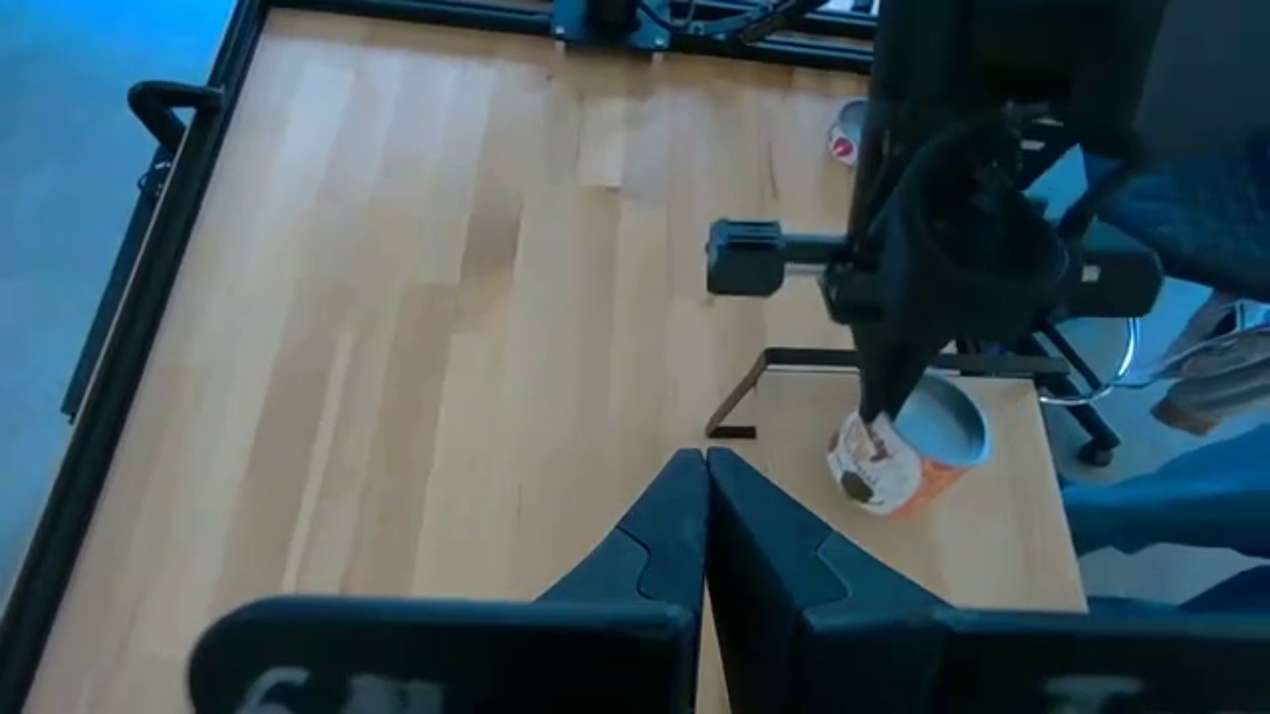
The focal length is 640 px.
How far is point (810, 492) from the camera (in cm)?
39.4
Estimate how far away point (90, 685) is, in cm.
43.8
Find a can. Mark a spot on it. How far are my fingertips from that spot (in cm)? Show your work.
Where the fingertips would meet: pixel (699, 476), depth: about 11.0 cm
Can: pixel (897, 459), depth: about 34.0 cm
Ahead = object depth - fingertip depth = 34.0 - 11.0 = 23.0 cm
Right of the fingertips: about 12.7 cm
Down from the fingertips: about 3.2 cm
Total distance = sqrt(ahead^2 + right^2 + down^2) = sqrt(23.0^2 + 12.7^2 + 3.2^2) = 26.5 cm
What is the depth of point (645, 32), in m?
0.70
